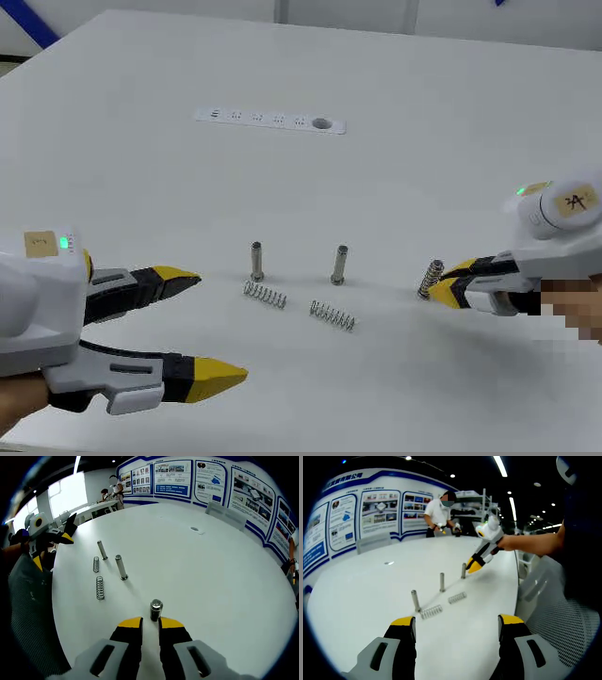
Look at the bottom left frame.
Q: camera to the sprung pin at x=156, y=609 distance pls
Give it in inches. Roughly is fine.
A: Approximately 4 inches
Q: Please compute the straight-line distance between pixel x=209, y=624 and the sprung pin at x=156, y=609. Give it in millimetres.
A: Approximately 113 millimetres
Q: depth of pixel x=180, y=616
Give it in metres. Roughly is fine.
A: Approximately 0.15 metres
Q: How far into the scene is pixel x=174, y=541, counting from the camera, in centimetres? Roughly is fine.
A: Approximately 31 centimetres
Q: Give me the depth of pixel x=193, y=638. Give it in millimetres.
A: Approximately 119 millimetres
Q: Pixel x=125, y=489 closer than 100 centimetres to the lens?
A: No
